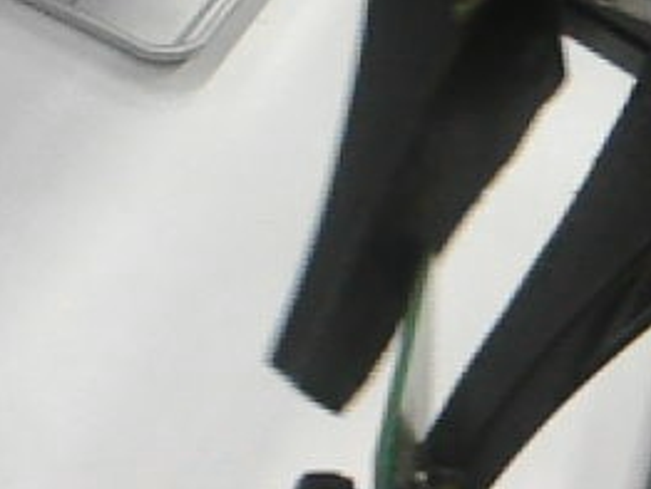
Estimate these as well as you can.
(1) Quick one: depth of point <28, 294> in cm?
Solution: approximately 34.4cm
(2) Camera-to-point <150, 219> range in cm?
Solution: approximately 36.9cm
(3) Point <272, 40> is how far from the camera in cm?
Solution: approximately 42.9cm
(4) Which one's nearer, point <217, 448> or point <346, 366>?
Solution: point <346, 366>
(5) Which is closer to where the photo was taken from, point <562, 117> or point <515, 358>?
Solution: point <515, 358>
